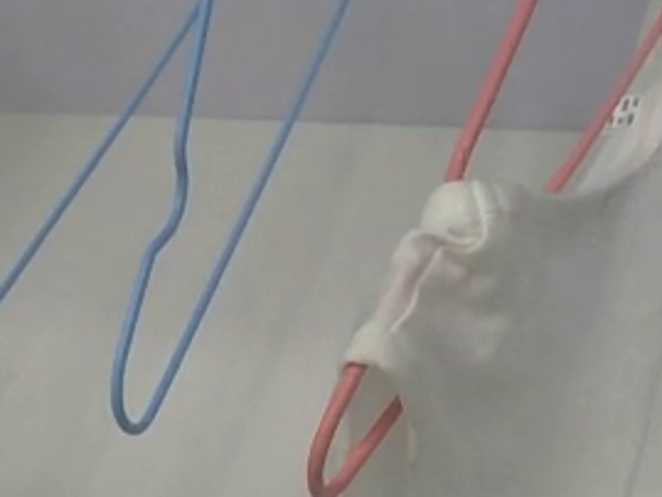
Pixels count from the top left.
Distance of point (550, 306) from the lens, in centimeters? 30.5
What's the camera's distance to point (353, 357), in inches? 9.0
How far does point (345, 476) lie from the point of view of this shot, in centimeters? 24.2
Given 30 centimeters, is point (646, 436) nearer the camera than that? no
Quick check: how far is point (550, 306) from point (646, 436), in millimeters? 171
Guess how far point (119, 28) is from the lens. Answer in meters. 0.845
